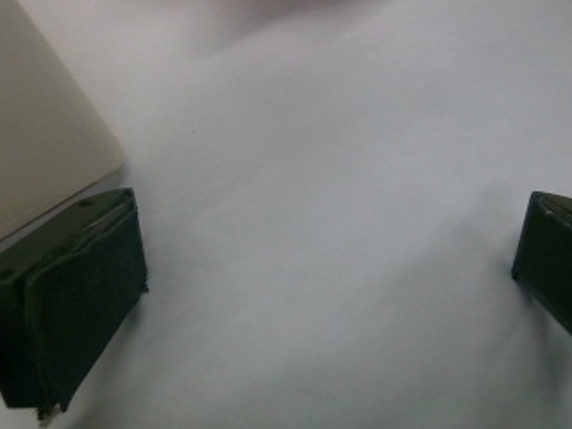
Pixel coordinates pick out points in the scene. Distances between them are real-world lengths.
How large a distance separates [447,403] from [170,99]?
0.108m

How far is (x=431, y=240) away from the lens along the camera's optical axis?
0.324 ft

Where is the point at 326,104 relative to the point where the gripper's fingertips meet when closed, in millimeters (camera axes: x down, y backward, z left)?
(-28, -8, -2)

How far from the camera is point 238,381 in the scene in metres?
0.086

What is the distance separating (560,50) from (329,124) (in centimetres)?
8.6

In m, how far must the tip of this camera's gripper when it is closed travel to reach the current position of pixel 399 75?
0.049

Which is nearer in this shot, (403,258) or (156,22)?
(403,258)

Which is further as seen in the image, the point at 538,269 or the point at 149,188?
the point at 149,188

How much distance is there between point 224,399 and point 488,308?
6.5 cm

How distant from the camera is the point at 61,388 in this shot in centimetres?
6.1

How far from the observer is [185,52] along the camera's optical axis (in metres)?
0.124

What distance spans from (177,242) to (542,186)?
0.326ft

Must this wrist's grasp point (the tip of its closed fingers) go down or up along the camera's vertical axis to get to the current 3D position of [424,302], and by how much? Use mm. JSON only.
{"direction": "down", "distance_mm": 26}

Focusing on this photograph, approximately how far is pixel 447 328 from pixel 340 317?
0.084 ft

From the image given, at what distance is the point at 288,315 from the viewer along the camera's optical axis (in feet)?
0.300

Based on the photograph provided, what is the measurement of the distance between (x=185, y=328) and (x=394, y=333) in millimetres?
49

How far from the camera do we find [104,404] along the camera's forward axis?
3.31 inches

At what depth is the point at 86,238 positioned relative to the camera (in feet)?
0.224

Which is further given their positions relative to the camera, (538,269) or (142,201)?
(142,201)

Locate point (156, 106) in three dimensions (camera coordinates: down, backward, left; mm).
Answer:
(-32, -115, 38)

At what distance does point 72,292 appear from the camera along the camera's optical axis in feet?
0.209

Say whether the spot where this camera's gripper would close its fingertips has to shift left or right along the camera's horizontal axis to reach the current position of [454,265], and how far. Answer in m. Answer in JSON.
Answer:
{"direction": "right", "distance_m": 0.033}

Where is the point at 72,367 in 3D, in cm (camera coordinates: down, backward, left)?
(2.4, -6.3, 3.4)

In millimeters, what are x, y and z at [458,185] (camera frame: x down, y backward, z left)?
(-8, -105, -48)

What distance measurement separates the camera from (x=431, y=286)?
3.69 inches
